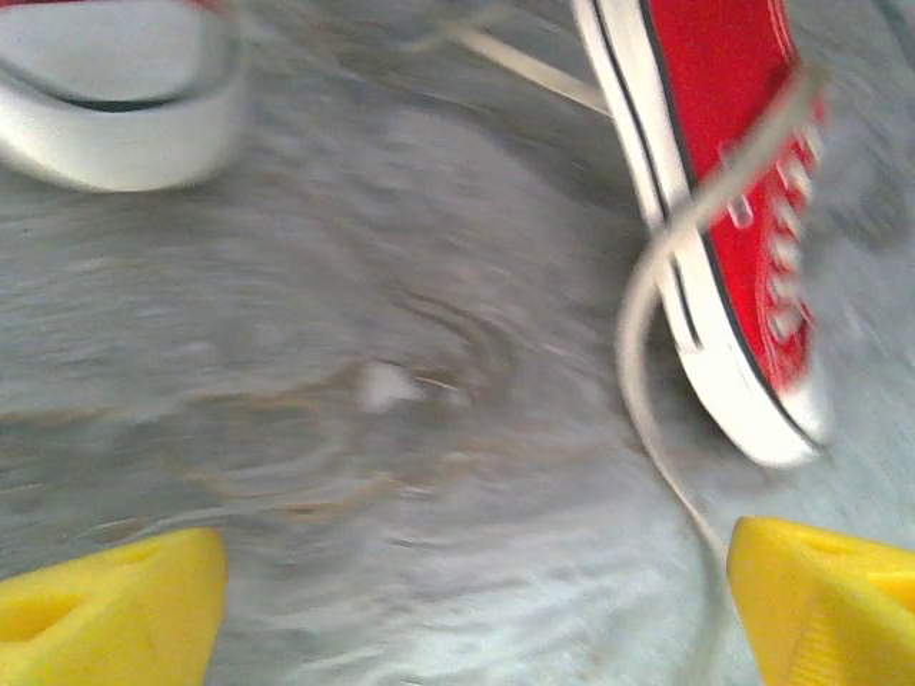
Query: Scanning the image from right to left, is the shoe near (122, 92) passed before the white sole near (748, 410)?
Result: No.
Query: Pushing the shoe near (122, 92) over toward the white sole near (748, 410): right or left, camera view?
Result: Right.
Query: Suppose a depth sensor read the white sole near (748, 410) as exactly as far away as the shoe near (122, 92), and the reading for the shoe near (122, 92) was accurate. Was the reading for the white sole near (748, 410) too low or too high?
Result: Too low.
Query: With y measured upward from the image's bottom edge, which of the shoe near (122, 92) or the white sole near (748, 410) comes first when sorting by y ascending?
Result: The white sole.
Query: Were the two exactly the same model, which would appear bigger in this gripper's view, the white sole near (748, 410) or the shoe near (122, 92)?
Result: The shoe.
